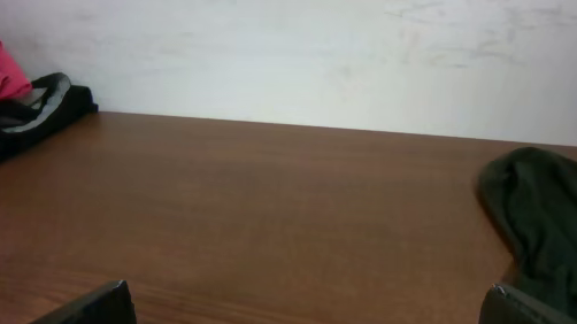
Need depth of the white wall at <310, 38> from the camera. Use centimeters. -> 57.4cm
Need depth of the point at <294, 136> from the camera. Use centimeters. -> 60.7cm
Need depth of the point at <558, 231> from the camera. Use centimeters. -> 35.5cm
